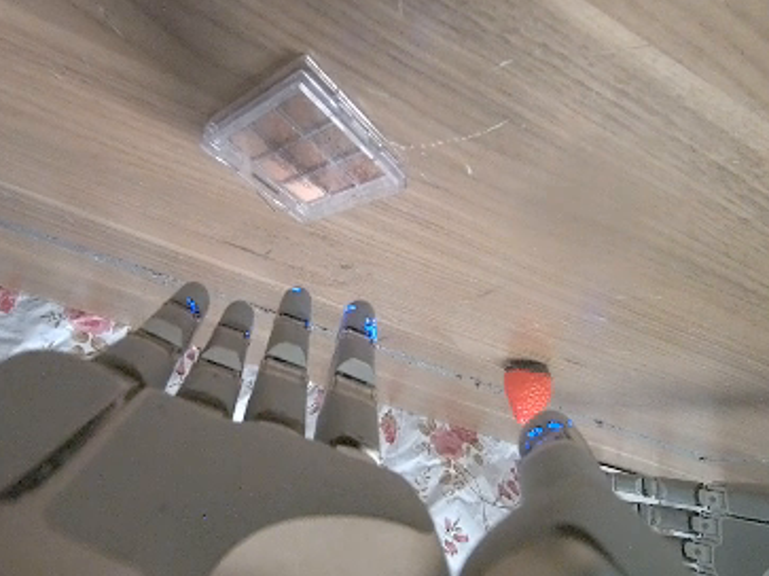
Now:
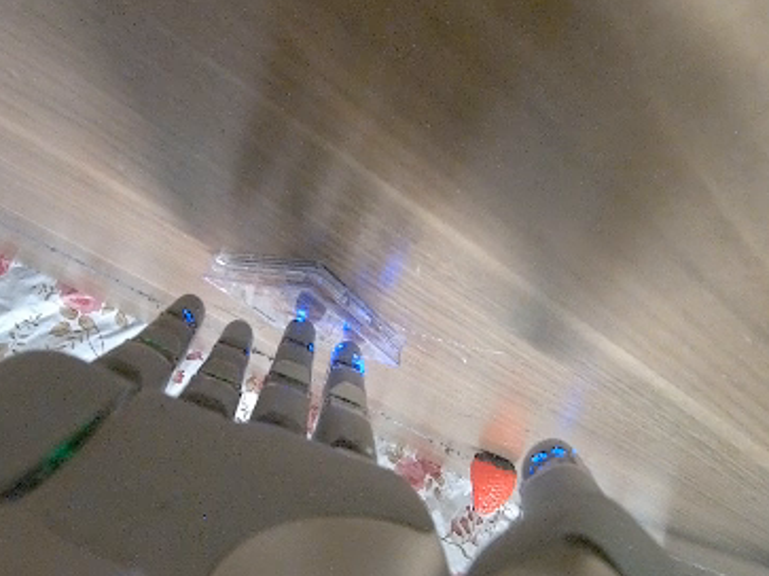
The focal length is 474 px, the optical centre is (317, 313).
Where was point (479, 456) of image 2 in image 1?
[510, 367]
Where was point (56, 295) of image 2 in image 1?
[65, 321]
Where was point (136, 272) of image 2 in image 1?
[136, 227]
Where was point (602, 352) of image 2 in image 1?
[599, 48]
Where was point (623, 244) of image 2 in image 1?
out of view
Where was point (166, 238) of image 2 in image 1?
[155, 129]
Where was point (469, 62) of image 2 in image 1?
out of view
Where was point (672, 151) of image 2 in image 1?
out of view
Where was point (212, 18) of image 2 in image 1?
out of view
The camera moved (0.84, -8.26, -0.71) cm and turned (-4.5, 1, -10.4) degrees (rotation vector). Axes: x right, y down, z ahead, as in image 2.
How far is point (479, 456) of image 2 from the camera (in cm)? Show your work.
Match in image 1: (510, 367)
Lens distortion: small, but non-square pixels can throw off triangulation
Depth by eye ≈ 45.3 cm
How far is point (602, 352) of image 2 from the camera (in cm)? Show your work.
Match in image 1: (599, 48)
Lens distortion: small, but non-square pixels can throw off triangulation
Depth by eye ≈ 15.1 cm
